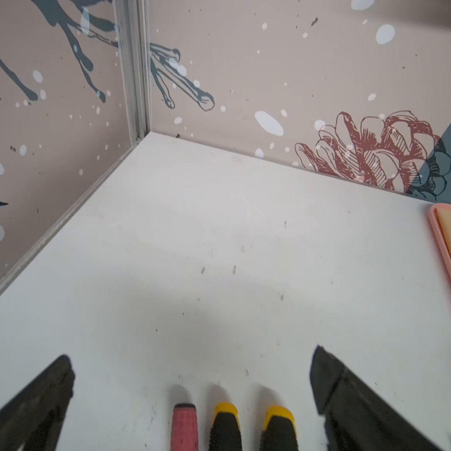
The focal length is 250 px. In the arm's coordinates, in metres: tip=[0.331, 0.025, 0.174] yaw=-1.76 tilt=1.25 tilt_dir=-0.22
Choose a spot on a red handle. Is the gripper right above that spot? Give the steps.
Red handle: pixel (184, 426)
Going straight down, the gripper lands at: (179, 428)
Offset right in the picture ≈ 0.005 m
Offset up in the picture ≈ 0.002 m
Picture right, in the arm's axes = (cos(yaw), sin(yaw)) = (cos(-1.76), sin(-1.76)) = (-0.188, -0.982)
Picture up, in the arm's axes = (-sin(yaw), cos(yaw)) = (0.982, -0.188)
Move = offset right * picture right + offset up * picture up = 0.005 * (-0.188, -0.982) + 0.002 * (0.982, -0.188) = (0.001, -0.005) m
Target = tip + move = (0.331, 0.025) + (0.001, -0.005) = (0.332, 0.020) m
Length of the move = sqrt(0.001^2 + (-0.005)^2) = 0.005 m
Lined up (within 0.02 m)? 0.005 < 0.02, so yes
